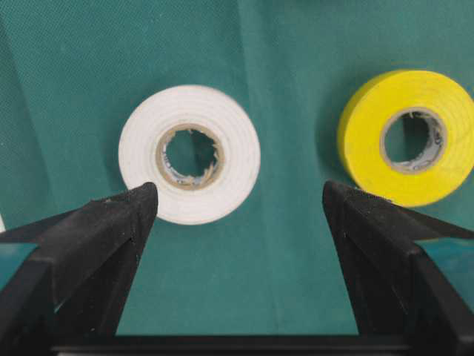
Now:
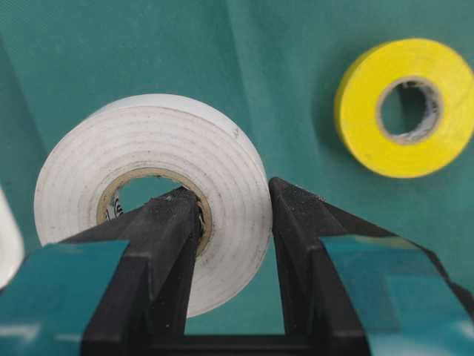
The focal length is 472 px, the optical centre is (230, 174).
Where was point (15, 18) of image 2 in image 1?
[22, 14]
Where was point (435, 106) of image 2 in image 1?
[438, 138]
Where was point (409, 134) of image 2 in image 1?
[410, 163]
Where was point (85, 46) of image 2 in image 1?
[92, 48]
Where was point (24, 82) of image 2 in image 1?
[25, 79]
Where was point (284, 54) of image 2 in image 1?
[293, 74]
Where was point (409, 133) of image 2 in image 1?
[409, 162]
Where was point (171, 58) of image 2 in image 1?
[178, 68]
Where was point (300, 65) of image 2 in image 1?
[307, 86]
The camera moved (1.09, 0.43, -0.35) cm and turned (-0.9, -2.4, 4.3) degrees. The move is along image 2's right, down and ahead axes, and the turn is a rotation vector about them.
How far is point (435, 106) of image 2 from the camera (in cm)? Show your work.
In image 1: (438, 138)
Lens distortion: small
Corrected for the turn = (438, 138) rotated by (0.9, 2.4, -4.3) degrees = (459, 113)
Parallax in x = 459 - 435 = 24 px
Pixels from centre = 459 - 230 = 229 px
Depth = (focal length * move right - pixels from centre * move ahead) / parallax = (472 * 1.09 - 229 * (-0.35)) / 24 = (514.48 - (-80.15)) / 24 = 594.63 / 24 = 24.8 cm
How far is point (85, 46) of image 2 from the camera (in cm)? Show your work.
In image 1: (92, 48)
Lens distortion: small
Corrected for the turn = (92, 48) rotated by (0.9, 2.4, -4.3) degrees = (103, 51)
Parallax in x = 103 - 85 = 18 px
Pixels from centre = 103 - 230 = -127 px
Depth = (focal length * move right - pixels from centre * move ahead) / parallax = (472 * 1.09 - (-127) * (-0.35)) / 18 = (514.48 - 44.45) / 18 = 470.03 / 18 = 26.1 cm
